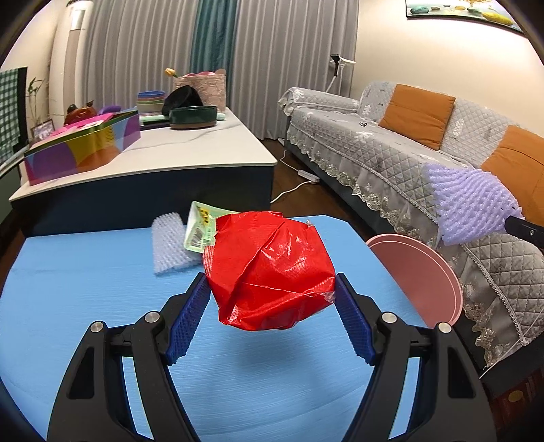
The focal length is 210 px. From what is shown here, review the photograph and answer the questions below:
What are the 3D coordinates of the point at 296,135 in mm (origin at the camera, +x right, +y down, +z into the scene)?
(177, -642, 1455)

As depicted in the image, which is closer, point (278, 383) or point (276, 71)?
point (278, 383)

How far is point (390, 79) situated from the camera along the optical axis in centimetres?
132.4

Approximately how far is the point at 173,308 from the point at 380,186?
32.39 inches

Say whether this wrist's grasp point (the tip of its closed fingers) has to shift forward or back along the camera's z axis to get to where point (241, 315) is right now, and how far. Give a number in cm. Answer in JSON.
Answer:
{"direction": "back", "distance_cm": 2.9}

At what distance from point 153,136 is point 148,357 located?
531mm

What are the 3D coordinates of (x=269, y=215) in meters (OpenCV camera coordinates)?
(-0.002, -0.004, 0.136)

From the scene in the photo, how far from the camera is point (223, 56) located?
1476 millimetres

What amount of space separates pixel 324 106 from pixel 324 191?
0.866 metres

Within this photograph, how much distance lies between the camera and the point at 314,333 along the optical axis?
7.74 inches

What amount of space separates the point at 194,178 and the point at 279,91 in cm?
202.0

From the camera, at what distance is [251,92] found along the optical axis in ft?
5.883

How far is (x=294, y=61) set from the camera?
1.682 metres

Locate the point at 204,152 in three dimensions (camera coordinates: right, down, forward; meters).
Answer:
(-0.115, -0.119, 0.331)

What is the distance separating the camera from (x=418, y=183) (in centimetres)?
55.7

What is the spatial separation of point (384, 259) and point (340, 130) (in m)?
0.749

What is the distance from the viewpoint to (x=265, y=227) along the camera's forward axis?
0.127m

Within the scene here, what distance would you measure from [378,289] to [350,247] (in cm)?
8.9

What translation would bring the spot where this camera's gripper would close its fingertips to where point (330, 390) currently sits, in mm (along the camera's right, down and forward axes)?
(54, 123, 12)

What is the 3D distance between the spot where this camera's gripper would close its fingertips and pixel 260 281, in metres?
0.023

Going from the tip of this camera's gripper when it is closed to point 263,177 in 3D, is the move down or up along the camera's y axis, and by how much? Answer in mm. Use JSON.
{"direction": "up", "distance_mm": 103}

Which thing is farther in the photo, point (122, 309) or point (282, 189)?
point (282, 189)

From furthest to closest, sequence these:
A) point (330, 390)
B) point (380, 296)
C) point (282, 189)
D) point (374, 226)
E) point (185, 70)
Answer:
1. point (185, 70)
2. point (282, 189)
3. point (374, 226)
4. point (380, 296)
5. point (330, 390)

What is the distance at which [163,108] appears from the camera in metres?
0.582

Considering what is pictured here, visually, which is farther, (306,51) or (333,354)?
(306,51)

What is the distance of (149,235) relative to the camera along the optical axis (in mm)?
289

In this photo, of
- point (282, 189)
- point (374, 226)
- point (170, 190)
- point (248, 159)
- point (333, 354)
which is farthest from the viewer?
point (282, 189)
